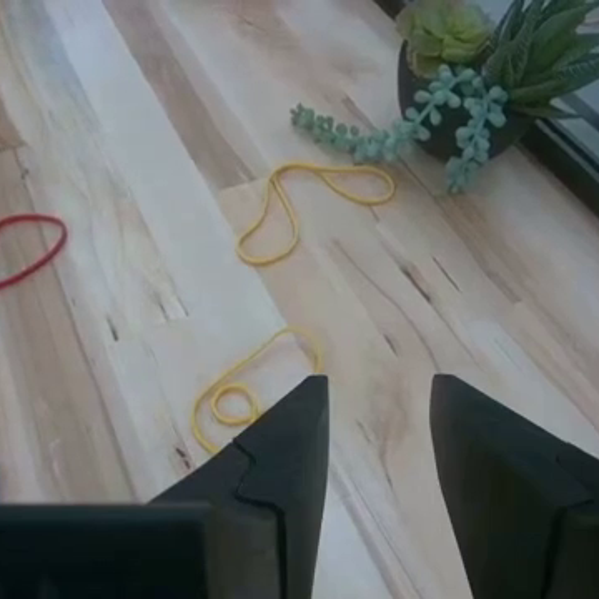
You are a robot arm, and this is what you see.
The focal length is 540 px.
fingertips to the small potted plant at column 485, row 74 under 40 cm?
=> Yes.
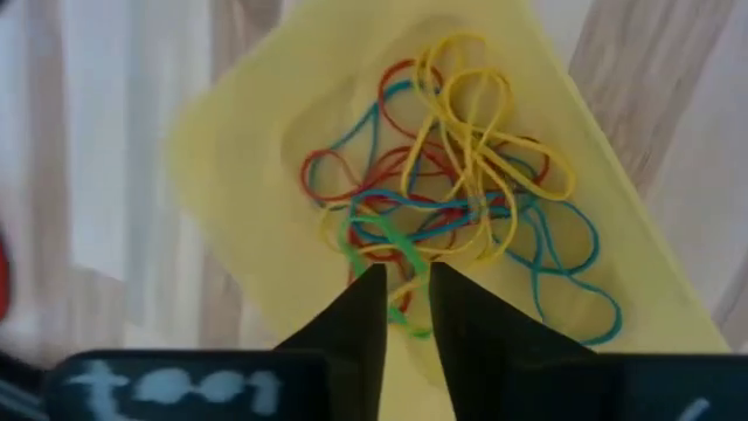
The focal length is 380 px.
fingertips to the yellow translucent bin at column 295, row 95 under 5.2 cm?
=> No.
